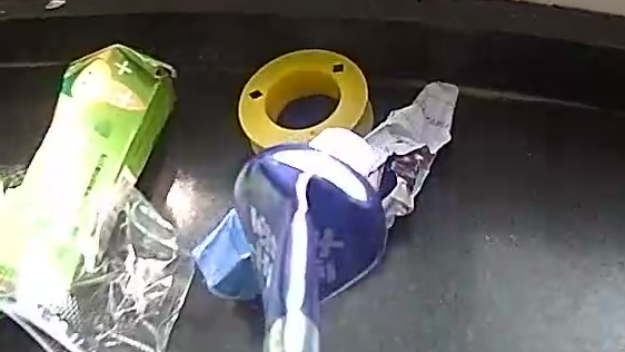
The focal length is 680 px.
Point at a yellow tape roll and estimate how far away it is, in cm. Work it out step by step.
Pixel: (288, 79)
Edges: (238, 106), (366, 86)
Size in the image = √((366 - 238)² + (106 - 86)²) = 130 px
Actual size ≈ 5.6 cm
Distance from the camera = focal length · actual size / size in the image = 680 · 5.6 / 130 = 29.3 cm
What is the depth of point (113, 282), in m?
0.266
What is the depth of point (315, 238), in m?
0.149
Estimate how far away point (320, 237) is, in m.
0.157
